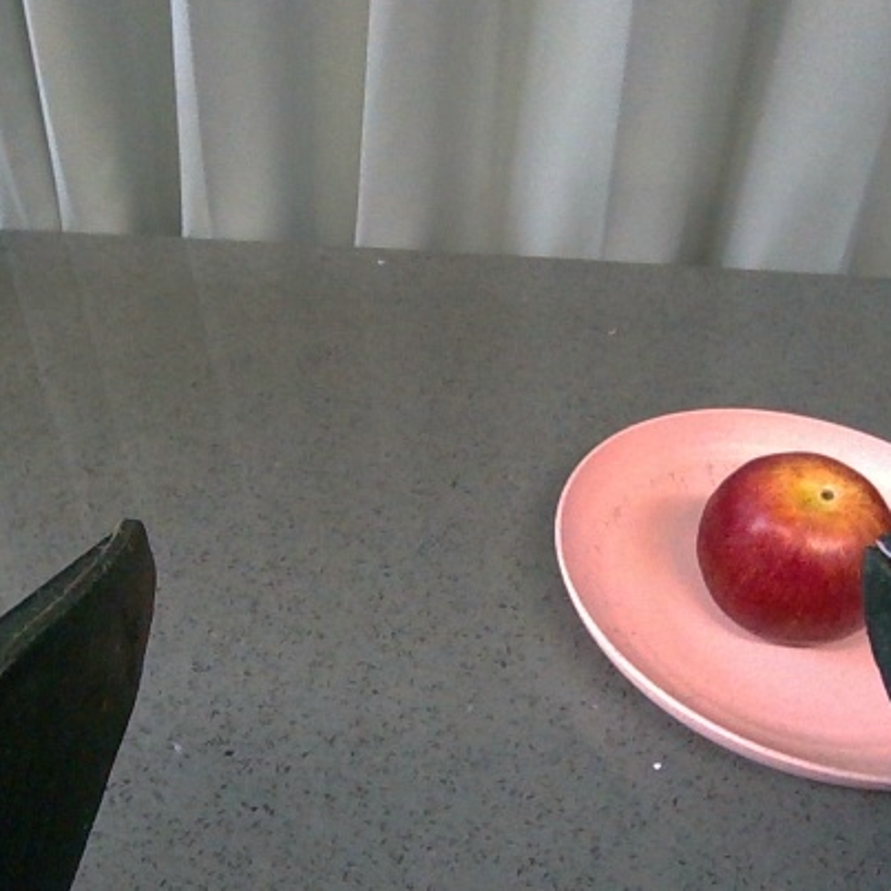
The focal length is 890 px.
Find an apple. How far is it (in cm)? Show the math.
Pixel: (790, 520)
Opposite edges: (760, 635), (820, 454)
Span in the image = sqrt((820 - 760)^2 + (635 - 454)^2) = 191 px
True span: about 8.0 cm
Distance = focal length * true span / span in the image = 890 * 8.0 / 191 = 37.3 cm
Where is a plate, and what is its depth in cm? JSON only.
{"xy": [732, 690], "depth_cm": 36.5}
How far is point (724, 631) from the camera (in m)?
0.39
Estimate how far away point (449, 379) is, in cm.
57.7
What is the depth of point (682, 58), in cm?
64.6
